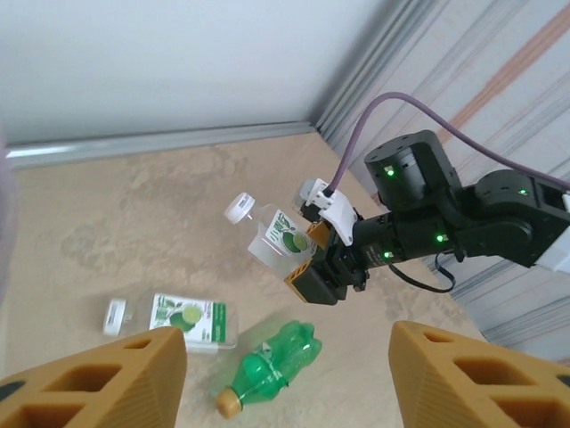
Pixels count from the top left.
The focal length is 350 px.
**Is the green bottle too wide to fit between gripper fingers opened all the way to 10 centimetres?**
nope

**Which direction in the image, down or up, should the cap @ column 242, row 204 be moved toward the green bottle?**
down

